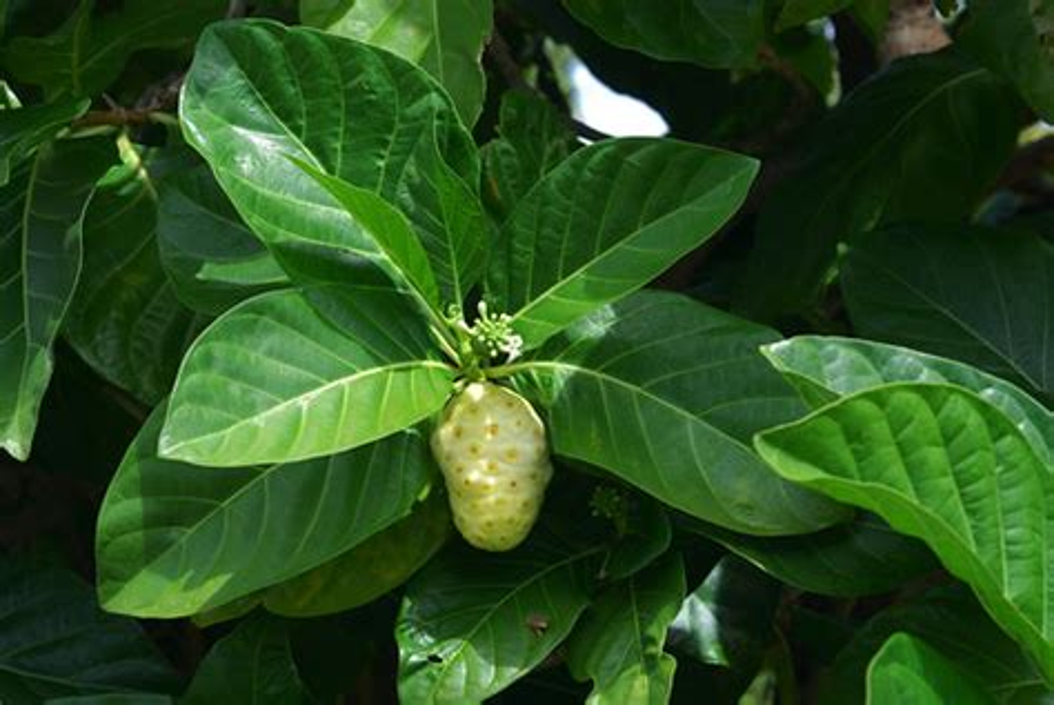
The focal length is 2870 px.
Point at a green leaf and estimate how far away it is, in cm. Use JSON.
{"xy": [243, 519], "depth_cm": 150.9}
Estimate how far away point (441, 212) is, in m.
1.56
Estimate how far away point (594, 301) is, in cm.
153.1
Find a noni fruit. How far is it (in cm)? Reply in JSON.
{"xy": [492, 465], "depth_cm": 149.5}
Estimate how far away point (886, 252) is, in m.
1.76
